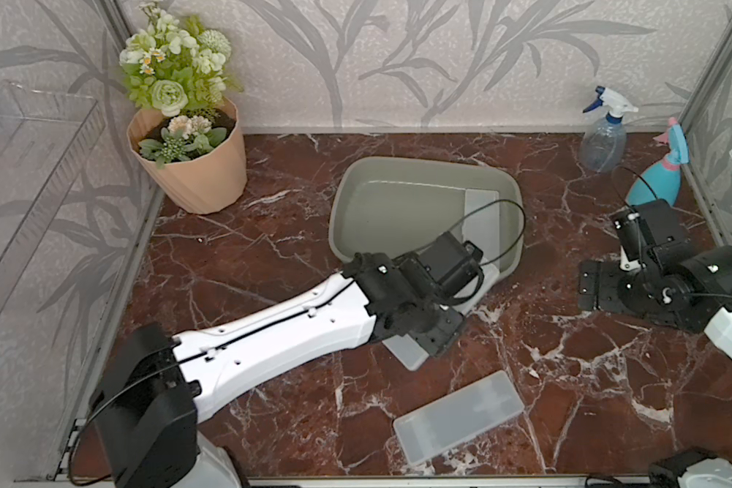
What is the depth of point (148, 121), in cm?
103.3
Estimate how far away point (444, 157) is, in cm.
118.9
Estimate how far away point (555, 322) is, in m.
0.94
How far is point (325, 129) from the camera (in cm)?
127.2
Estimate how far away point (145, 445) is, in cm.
41.3
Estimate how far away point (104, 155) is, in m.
1.03
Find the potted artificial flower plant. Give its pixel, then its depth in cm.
(191, 138), 95.8 cm
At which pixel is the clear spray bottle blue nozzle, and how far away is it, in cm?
(603, 145), 116.7 cm
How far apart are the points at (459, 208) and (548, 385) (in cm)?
36.5
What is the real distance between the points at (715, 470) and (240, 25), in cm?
103.7
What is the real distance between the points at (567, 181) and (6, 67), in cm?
100.9
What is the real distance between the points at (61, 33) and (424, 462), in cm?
89.8
